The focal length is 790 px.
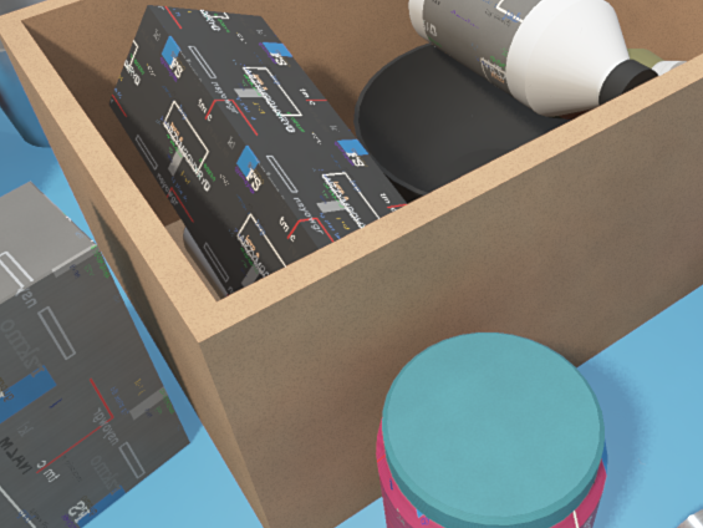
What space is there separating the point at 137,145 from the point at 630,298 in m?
0.27

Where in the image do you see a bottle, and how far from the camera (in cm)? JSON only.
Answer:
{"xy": [523, 29], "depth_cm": 41.2}

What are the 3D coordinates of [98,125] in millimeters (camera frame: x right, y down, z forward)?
(-148, -82, 468)

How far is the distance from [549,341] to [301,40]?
254 mm

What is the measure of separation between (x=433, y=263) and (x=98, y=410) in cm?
17.3

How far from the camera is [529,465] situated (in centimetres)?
26.3

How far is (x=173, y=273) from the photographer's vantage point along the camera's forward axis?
274 mm

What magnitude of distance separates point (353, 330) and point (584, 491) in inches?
3.86

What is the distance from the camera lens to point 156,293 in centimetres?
30.5

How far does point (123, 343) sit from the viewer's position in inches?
13.86

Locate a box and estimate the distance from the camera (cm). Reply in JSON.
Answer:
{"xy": [243, 142], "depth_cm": 35.2}

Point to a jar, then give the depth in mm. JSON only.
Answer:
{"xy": [489, 480], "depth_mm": 261}

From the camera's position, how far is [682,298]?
45.8 centimetres

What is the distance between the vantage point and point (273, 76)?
1.316 ft

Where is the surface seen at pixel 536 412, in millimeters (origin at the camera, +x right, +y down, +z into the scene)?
(66, 53, 276)

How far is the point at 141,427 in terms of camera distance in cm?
39.0

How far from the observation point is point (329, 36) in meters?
0.52
